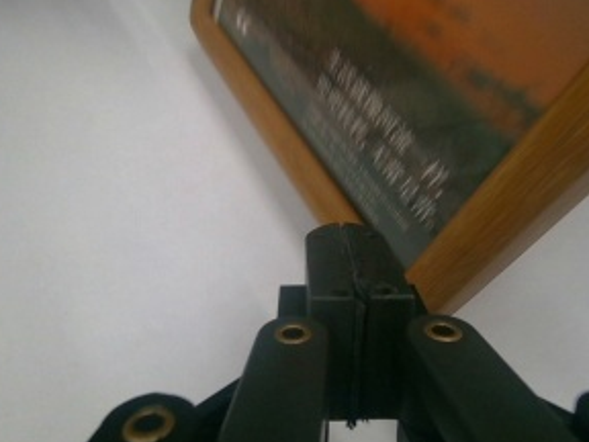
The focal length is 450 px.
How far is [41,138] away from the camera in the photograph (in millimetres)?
183

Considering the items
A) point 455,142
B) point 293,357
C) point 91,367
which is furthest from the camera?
point 91,367

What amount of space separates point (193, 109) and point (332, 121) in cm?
7.4

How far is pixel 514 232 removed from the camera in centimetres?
10.4

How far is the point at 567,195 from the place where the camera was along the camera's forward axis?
3.76 inches

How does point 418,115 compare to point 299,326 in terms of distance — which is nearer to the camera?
point 299,326

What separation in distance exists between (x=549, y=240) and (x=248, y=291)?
0.105 metres

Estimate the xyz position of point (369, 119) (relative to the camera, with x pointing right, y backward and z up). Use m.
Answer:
(0.022, -0.128, 0.029)

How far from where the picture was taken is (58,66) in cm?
20.5

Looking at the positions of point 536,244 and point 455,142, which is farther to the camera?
point 536,244

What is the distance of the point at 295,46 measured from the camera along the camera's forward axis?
0.488ft

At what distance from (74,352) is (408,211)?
0.109m

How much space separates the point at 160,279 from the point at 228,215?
3.2cm

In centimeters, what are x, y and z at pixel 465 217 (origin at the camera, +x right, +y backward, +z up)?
(4.2, -10.8, 0.1)

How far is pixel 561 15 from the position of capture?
0.083 metres

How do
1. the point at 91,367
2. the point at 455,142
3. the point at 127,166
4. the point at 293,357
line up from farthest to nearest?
the point at 127,166
the point at 91,367
the point at 455,142
the point at 293,357

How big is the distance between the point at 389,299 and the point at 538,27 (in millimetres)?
62

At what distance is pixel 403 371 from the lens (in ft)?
0.231

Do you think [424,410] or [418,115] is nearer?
[424,410]

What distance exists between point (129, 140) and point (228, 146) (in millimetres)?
40

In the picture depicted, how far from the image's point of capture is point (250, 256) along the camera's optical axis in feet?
0.500

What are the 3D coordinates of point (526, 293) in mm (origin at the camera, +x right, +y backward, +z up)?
(76, -142, -24)

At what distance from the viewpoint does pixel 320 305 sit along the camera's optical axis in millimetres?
74
